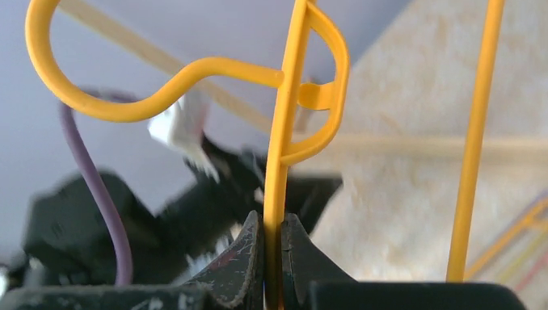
When point <206, 208> and point <159, 152> are compared by camera distance, the farther is point <159, 152>.
In camera coordinates, point <533, 23> has a depth of 0.47 m.
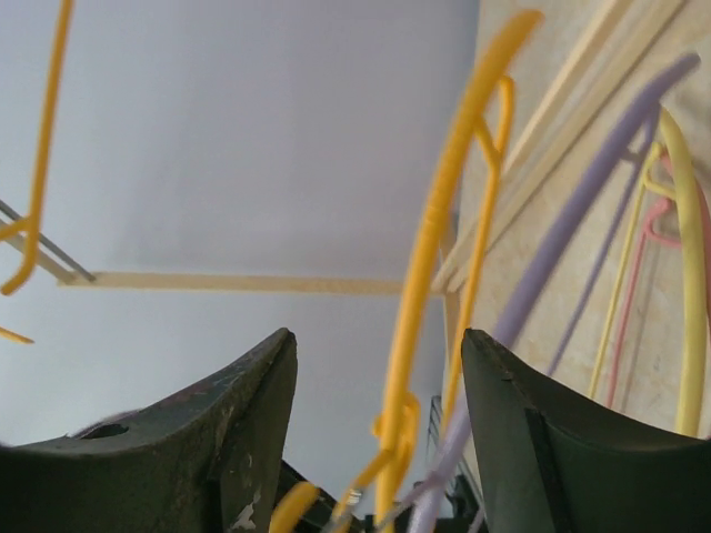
When point <29, 330> and point <701, 237> are compared by camera distance, the farther is point <29, 330>.
In camera coordinates, point <360, 285> has a depth of 0.77 m.
